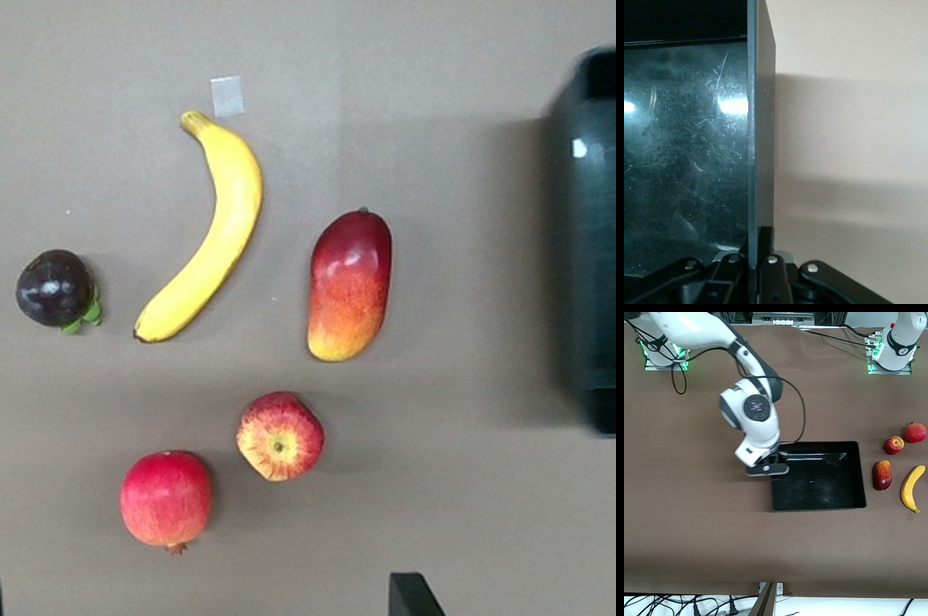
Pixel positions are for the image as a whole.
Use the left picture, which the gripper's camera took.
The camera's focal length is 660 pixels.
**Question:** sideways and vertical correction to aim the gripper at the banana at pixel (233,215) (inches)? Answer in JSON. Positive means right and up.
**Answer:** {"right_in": 0.1, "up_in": 5.2}

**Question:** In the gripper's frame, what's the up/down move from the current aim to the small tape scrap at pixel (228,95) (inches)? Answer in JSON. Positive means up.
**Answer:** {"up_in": 9.0}

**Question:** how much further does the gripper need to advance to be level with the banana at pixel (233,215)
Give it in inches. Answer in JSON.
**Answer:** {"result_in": 14.1}

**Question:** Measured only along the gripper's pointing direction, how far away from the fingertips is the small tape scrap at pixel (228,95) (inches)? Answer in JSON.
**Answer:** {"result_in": 15.1}

